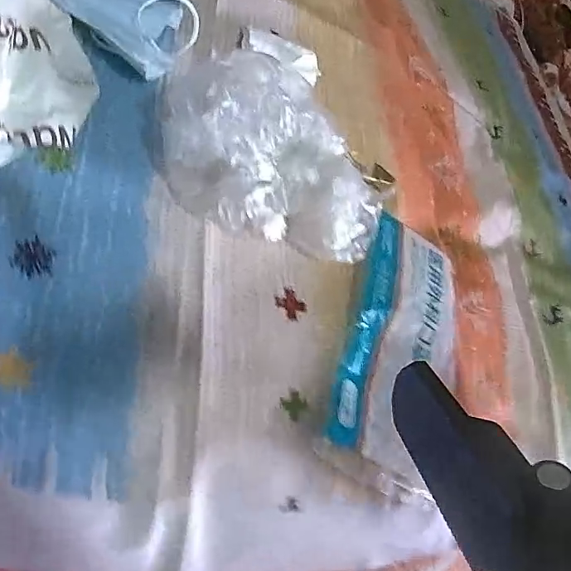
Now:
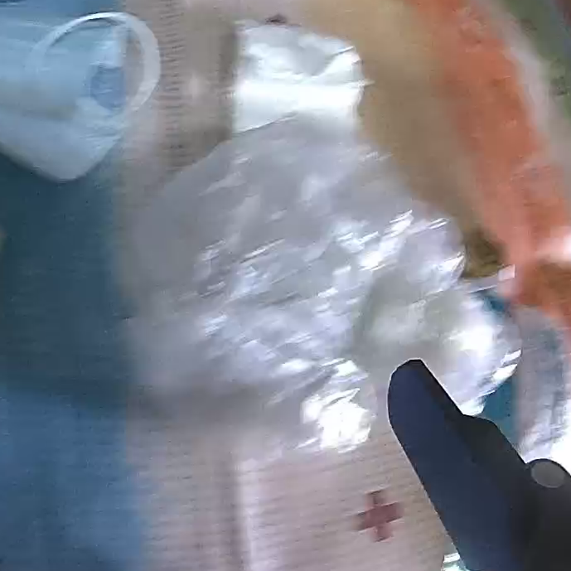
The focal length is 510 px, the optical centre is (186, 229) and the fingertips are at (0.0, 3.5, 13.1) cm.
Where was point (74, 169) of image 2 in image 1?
[146, 74]
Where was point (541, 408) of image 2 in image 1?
[417, 289]
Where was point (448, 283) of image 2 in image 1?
[338, 154]
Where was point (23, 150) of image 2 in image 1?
[126, 52]
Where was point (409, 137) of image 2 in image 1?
[345, 112]
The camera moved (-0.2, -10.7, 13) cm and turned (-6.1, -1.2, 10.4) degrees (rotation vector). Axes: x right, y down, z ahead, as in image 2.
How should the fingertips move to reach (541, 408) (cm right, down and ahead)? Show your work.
In image 1: (417, 289)
Lens distortion: too large to triangulate
Depth by eye ≈ 18.7 cm
Right of the camera ≈ 16.8 cm
Down from the camera ≈ 8.5 cm
Offset = (right, down, depth) − fingertips = (16.8, 8.5, 18.7) − (0.0, 3.5, 13.1) = (16.8, 5.0, 5.6) cm
Would closing now pinch that exact spot? no
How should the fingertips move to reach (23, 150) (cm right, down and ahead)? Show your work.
In image 1: (126, 52)
Lens distortion: too large to triangulate
Depth by eye ≈ 15.6 cm
Right of the camera ≈ -5.2 cm
Down from the camera ≈ -2.5 cm
Offset = (right, down, depth) − fingertips = (-5.2, -2.5, 15.6) − (0.0, 3.5, 13.1) = (-5.2, -6.0, 2.5) cm
Would closing now pinch that exact spot? no
